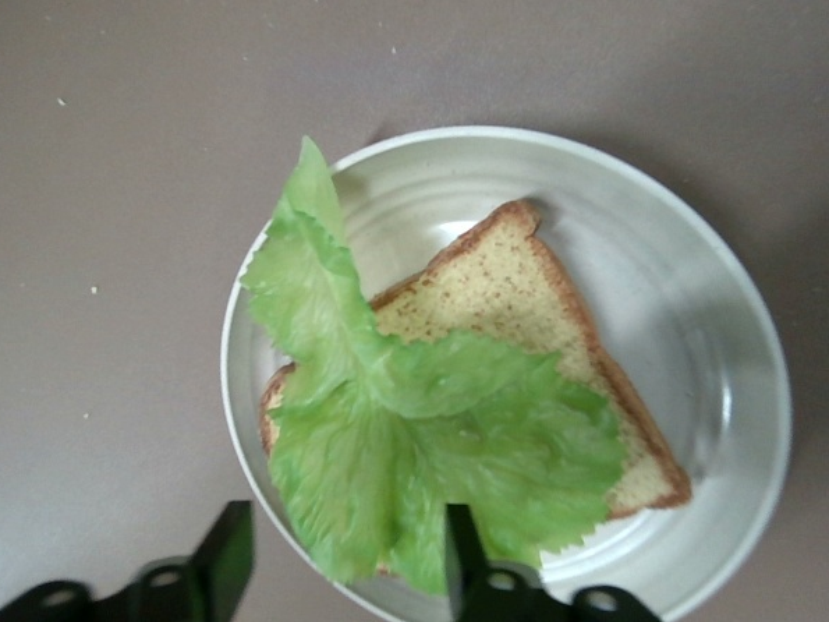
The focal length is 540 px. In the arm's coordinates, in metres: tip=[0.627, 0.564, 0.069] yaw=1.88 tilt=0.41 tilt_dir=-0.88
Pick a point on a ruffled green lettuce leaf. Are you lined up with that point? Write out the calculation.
Ruffled green lettuce leaf: pixel (411, 430)
Going straight down, the gripper lands at: (378, 492)
Gap right in the picture ≈ 0.010 m
Gap up in the picture ≈ 0.022 m
Picture right, in the arm's axes = (cos(yaw), sin(yaw)) = (cos(1.88), sin(1.88)) = (-0.304, 0.953)
Picture up, in the arm's axes = (-sin(yaw), cos(yaw)) = (-0.953, -0.304)
Move = gap right * picture right + gap up * picture up = 0.010 * (-0.304, 0.953) + 0.022 * (-0.953, -0.304) = (-0.024, 0.003) m
Goal = tip + move = (0.627, 0.564) + (-0.024, 0.003) = (0.603, 0.567) m
Distance to move = sqrt((-0.024)^2 + 0.003^2) = 0.024 m
Lined up (within 0.02 m)? 0.024 >= 0.02, so no
